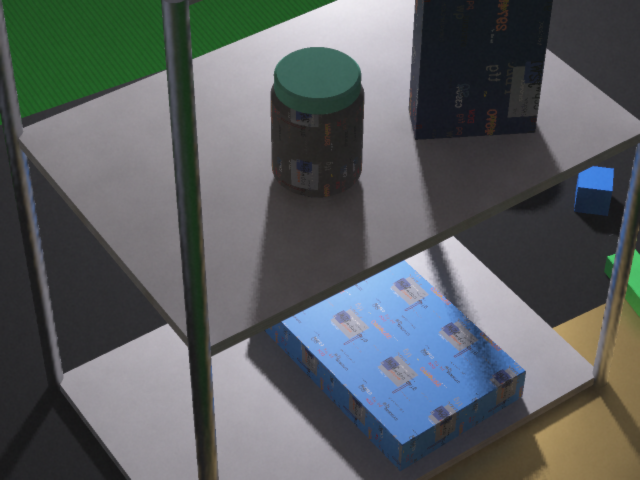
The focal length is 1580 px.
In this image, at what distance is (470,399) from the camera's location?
1362 mm

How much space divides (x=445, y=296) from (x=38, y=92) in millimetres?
1563

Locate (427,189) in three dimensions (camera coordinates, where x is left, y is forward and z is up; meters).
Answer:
(-0.080, 1.177, 0.038)

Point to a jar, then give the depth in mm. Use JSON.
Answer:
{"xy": [317, 122], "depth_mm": 1112}

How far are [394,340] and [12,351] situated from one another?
1.170 feet

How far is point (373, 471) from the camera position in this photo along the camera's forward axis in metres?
1.352

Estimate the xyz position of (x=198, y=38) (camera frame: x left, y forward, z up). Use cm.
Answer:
(23.2, 301.1, 38.5)

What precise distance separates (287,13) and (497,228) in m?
1.564

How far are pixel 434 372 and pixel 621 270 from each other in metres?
0.187

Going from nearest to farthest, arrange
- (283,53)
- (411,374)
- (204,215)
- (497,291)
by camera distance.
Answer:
(204,215)
(283,53)
(411,374)
(497,291)

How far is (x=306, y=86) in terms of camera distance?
1110 mm

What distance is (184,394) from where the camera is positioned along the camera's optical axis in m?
1.412

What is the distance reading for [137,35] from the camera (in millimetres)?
3016

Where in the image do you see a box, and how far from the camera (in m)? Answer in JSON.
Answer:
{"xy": [401, 363], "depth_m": 1.391}

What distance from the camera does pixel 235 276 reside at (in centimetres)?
111.0

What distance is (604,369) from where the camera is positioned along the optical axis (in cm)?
141.7

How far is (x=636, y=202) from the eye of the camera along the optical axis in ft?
4.178

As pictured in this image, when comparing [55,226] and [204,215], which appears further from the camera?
[55,226]

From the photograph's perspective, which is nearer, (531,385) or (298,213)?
(298,213)
